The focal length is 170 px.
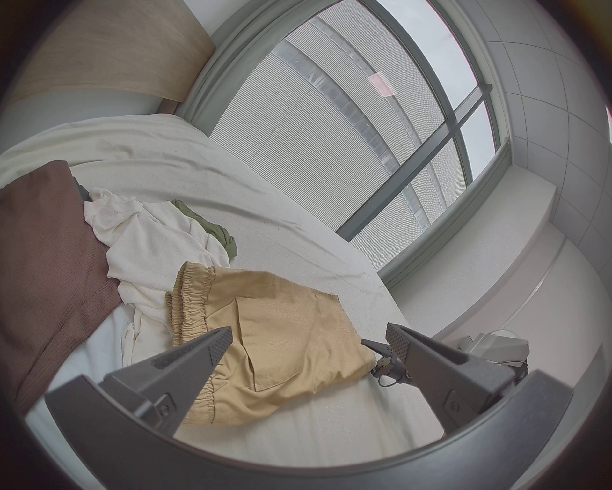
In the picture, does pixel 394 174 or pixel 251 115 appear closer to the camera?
pixel 251 115

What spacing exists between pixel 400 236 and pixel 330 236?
94.2 centimetres

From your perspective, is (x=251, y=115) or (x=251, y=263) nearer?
(x=251, y=263)

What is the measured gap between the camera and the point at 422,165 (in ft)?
3.790

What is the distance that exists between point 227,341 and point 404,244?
1.947 metres

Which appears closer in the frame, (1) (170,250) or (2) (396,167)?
(1) (170,250)

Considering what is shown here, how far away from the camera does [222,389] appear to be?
0.116 metres

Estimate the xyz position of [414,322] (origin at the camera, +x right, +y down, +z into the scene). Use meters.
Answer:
(1.280, 0.902, 1.616)

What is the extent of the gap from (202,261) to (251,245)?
0.198 meters

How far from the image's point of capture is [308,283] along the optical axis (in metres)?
0.476

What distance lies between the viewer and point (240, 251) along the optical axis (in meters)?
0.364

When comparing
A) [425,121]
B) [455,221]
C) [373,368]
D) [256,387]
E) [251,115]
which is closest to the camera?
[256,387]

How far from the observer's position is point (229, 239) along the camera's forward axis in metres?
0.322

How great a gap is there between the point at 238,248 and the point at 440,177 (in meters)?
1.851

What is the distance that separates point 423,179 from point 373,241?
0.767 metres

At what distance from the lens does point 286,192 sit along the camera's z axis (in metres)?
1.193

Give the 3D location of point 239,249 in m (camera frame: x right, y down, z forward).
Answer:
(-0.153, 0.009, 0.365)

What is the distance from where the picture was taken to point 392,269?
1719 mm

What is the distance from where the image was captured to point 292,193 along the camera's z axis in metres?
1.212

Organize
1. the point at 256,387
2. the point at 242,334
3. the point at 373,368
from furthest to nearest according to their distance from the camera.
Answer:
the point at 373,368
the point at 242,334
the point at 256,387

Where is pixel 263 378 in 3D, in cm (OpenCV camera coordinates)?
(-4.7, 14.9, 15.1)

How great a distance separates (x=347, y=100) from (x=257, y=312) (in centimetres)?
133.2

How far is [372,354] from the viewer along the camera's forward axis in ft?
1.189
